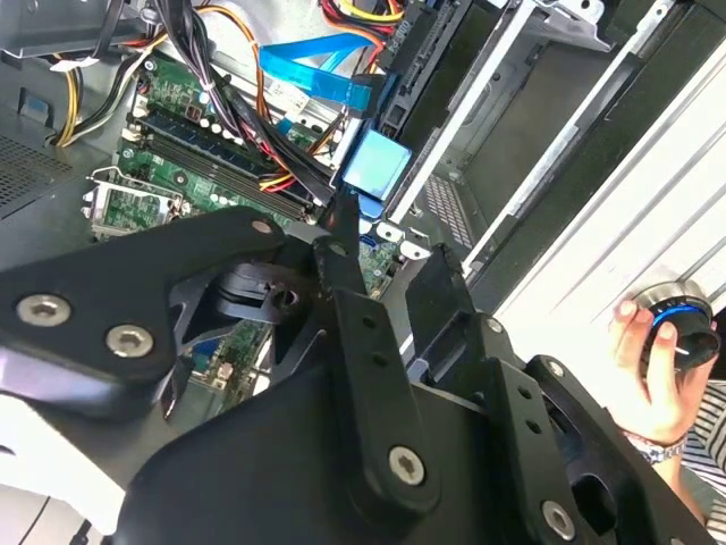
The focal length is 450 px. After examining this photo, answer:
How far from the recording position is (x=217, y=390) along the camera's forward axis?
16.92 inches

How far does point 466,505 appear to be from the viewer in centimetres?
6.9

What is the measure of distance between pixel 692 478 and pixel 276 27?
87.9cm

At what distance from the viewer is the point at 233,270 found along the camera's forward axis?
0.10 metres

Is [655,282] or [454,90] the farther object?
[655,282]

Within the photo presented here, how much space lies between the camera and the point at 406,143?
0.668 feet

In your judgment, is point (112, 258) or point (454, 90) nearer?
point (112, 258)

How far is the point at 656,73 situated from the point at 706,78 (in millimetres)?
225

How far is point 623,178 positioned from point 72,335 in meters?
0.41

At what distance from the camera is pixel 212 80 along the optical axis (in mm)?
263

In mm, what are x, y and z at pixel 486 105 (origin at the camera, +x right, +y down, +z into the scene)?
(95, -125, 339)

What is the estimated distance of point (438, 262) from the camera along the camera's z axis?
0.14m

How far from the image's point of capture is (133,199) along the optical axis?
14.63 inches

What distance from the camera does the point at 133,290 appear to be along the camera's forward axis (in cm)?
7.3

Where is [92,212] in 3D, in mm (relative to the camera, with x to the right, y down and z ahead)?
(-211, -45, 351)

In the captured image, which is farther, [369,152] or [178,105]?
[178,105]

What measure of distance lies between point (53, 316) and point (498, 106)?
339 mm
